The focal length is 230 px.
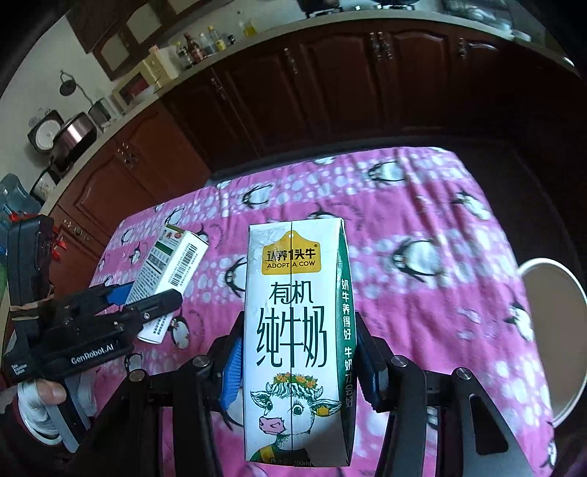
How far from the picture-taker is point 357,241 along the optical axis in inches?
9.14

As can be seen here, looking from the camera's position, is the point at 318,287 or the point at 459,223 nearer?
the point at 318,287

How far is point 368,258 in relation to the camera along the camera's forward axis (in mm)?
218

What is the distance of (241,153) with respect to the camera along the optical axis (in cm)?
126.2

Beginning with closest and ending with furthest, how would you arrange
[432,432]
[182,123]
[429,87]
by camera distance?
1. [432,432]
2. [429,87]
3. [182,123]

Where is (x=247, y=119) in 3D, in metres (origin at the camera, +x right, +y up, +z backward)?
(-0.264, 0.779, -1.051)

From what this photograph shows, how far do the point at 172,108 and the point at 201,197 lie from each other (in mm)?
1104

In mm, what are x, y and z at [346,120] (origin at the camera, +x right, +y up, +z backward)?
(267, 734, -1006)

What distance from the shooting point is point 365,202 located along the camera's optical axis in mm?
256

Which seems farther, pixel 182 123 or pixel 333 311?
pixel 182 123

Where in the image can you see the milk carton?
(297, 345)

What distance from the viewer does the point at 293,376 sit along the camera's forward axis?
0.275ft

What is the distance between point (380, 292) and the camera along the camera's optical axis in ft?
0.640

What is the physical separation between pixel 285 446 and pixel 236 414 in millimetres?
132

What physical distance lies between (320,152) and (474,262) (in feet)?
4.000

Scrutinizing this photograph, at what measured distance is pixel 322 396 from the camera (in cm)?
7.9

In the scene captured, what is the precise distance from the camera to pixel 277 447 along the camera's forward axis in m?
0.069

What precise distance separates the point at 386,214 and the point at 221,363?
0.738 ft
